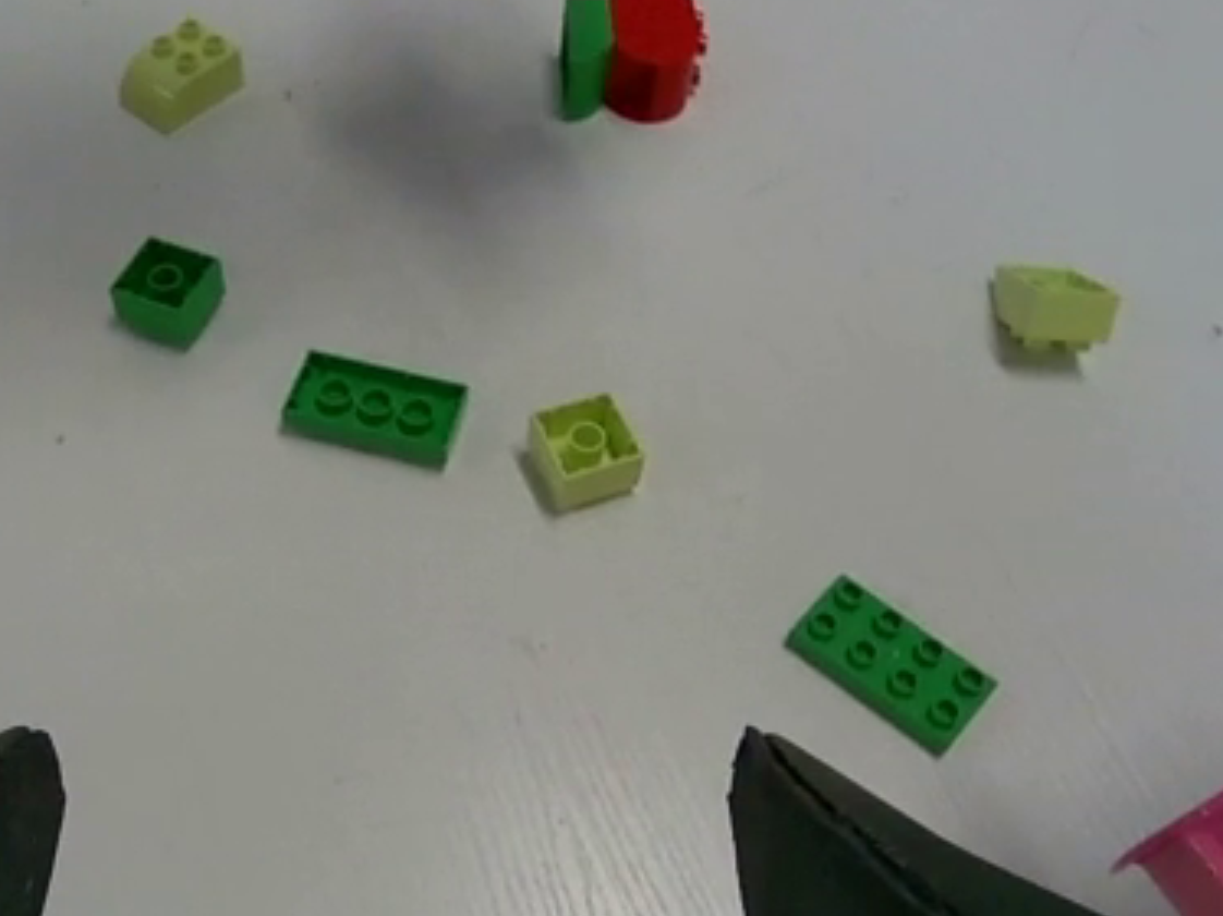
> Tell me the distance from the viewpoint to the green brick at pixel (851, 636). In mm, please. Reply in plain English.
The estimated depth of the green brick at pixel (851, 636) from the camera is 434 mm.
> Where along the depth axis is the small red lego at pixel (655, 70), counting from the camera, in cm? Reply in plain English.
From where the picture was taken, the small red lego at pixel (655, 70) is about 55.1 cm away.
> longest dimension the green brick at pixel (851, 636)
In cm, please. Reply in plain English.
Tip to tip, the green brick at pixel (851, 636) measures about 6.1 cm.
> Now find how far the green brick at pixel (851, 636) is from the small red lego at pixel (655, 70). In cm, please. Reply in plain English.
A string stretched from the small red lego at pixel (655, 70) to the green brick at pixel (851, 636) would measure 27.3 cm.
